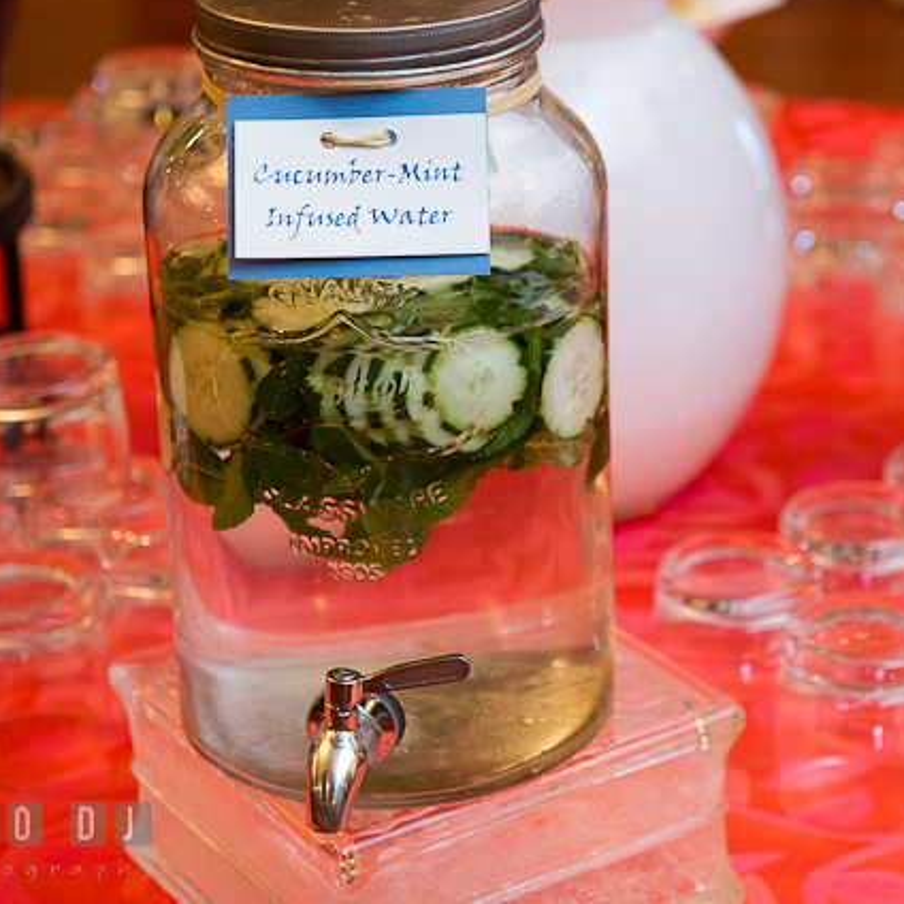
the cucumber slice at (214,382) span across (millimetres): 43
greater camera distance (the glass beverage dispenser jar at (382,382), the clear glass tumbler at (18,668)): clear glass tumbler
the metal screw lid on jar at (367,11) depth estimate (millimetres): 916
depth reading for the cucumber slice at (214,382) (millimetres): 928
